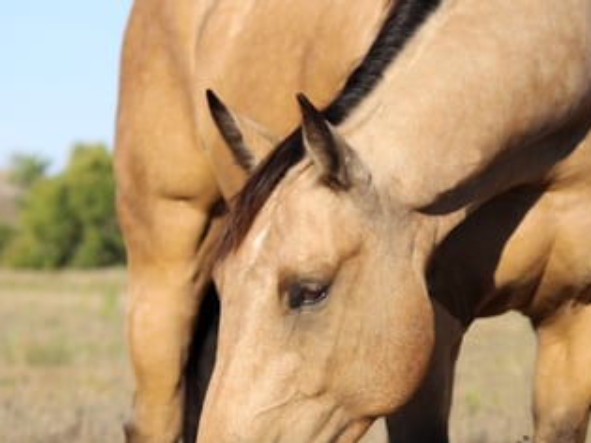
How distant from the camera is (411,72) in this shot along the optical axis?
9.90 ft

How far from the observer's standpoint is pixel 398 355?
2940mm

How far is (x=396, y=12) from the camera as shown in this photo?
3.17 metres

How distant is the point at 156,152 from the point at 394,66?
196cm

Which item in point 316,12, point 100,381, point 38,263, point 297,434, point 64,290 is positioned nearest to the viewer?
point 297,434

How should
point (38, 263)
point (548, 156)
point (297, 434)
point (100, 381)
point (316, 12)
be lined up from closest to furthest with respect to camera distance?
point (297, 434) < point (548, 156) < point (316, 12) < point (100, 381) < point (38, 263)

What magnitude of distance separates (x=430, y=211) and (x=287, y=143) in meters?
0.39

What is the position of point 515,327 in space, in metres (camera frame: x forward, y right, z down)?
(12.25, 2.10, 1.02)

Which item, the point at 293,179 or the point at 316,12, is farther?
the point at 316,12

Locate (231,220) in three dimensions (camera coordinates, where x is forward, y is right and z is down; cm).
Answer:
(285, -14, 0)

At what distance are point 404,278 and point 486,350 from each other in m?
8.01

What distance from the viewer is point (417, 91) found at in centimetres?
299

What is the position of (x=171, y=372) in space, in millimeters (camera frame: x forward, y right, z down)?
(4818, -472, 575)

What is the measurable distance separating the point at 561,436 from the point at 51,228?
1954 cm

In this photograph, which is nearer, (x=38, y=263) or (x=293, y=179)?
(x=293, y=179)

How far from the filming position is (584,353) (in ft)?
12.7

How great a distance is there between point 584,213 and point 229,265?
4.23 feet

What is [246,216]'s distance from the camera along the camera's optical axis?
2.81m

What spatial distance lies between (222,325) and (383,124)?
597 millimetres

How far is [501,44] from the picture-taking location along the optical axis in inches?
123

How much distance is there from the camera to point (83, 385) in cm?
883

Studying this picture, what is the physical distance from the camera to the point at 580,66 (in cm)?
331
